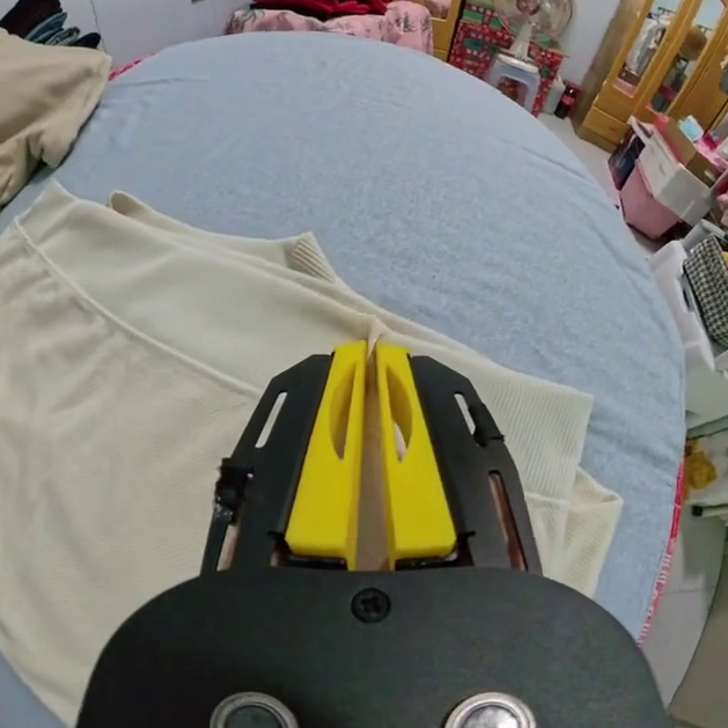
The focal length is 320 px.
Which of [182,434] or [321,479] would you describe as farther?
[182,434]

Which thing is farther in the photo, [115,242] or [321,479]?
[115,242]

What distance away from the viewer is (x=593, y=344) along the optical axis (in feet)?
0.659

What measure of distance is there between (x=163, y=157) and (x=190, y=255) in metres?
0.182

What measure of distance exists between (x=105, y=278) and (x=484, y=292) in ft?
0.901

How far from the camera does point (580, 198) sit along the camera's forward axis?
26.8cm

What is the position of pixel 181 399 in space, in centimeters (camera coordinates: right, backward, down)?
(-10.6, -16.9, 2.1)

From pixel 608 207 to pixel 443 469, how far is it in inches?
14.74

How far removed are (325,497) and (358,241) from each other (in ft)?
0.633

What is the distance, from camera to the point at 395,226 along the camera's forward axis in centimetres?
23.0

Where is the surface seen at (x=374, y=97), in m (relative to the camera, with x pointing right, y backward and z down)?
(0.010, -0.316, -0.326)

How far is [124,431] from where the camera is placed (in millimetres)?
156

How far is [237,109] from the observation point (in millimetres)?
300

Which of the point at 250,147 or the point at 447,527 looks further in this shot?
the point at 250,147

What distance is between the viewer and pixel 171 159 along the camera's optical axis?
0.854 ft

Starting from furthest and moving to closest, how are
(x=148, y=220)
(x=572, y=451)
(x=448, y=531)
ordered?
(x=148, y=220) > (x=572, y=451) > (x=448, y=531)

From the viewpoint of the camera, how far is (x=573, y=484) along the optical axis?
159 millimetres

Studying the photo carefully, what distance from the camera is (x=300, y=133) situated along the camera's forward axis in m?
0.276

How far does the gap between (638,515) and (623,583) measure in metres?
0.048

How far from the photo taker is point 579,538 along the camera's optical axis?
0.470ft

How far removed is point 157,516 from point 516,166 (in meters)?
0.421

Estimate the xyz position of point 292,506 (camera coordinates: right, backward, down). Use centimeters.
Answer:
(-1.6, -6.7, 3.2)

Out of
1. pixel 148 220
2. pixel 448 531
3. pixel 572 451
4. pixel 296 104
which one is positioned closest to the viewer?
pixel 448 531
